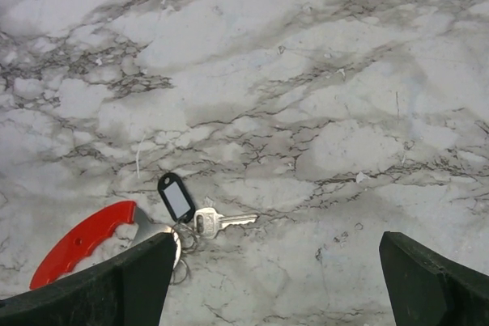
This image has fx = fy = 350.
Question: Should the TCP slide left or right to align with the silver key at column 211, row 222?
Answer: Left.

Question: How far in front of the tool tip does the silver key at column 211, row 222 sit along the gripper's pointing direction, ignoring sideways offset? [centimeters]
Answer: 8.3 cm.

